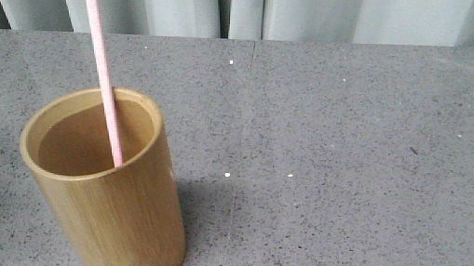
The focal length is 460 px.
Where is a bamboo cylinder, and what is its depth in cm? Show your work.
Location: (109, 198)
Edge pixels: (57, 220), (170, 158)
Apparent span = sqrt((170 - 57)^2 + (220 - 158)^2) = 129 px
Real span: about 7.6 cm
Distance = focal length * real span / apparent span = 460 * 7.6 / 129 = 27.1 cm
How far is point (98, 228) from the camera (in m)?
0.27
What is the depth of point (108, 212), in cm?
26.1
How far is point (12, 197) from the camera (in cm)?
40.2
